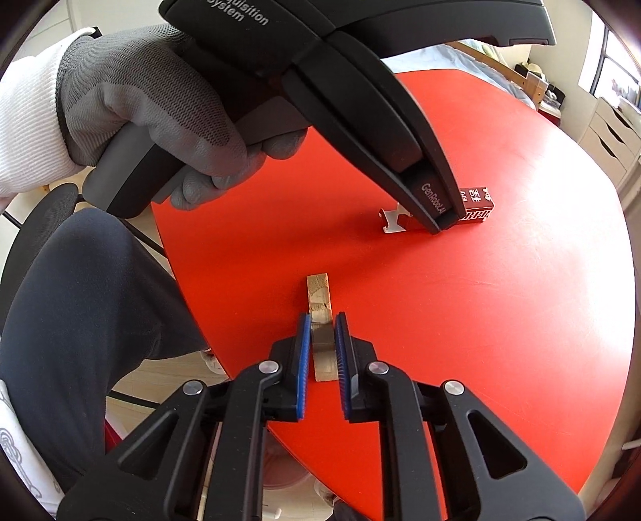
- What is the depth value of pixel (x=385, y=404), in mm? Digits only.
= 64
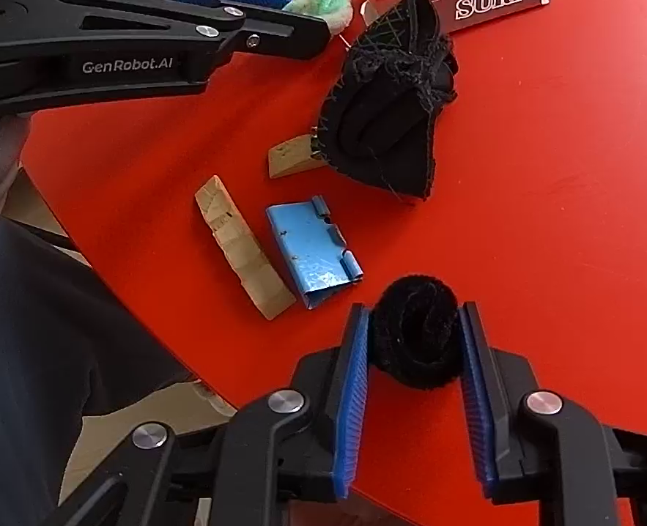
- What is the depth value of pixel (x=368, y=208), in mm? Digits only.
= 147
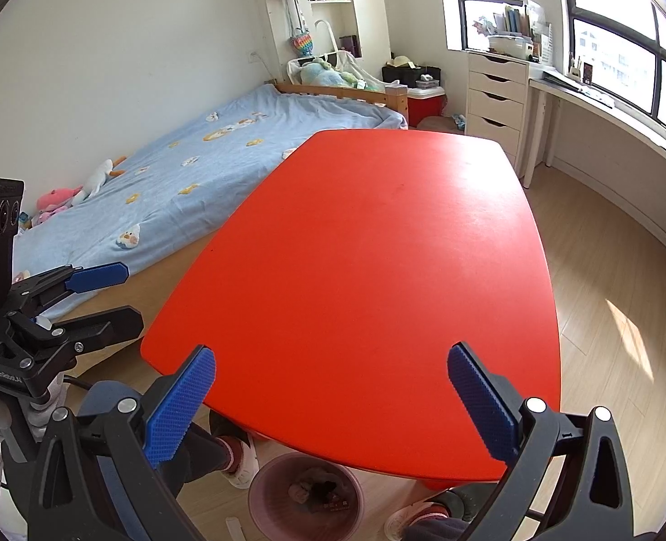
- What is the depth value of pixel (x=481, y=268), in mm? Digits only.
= 324
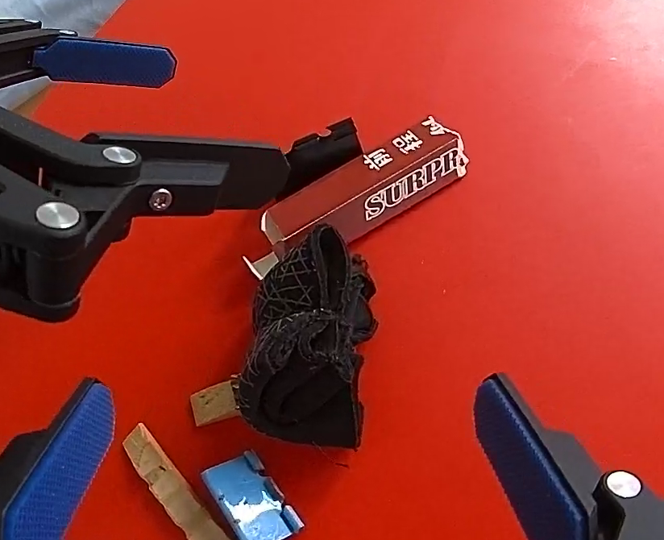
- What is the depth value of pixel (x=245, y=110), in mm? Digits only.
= 229
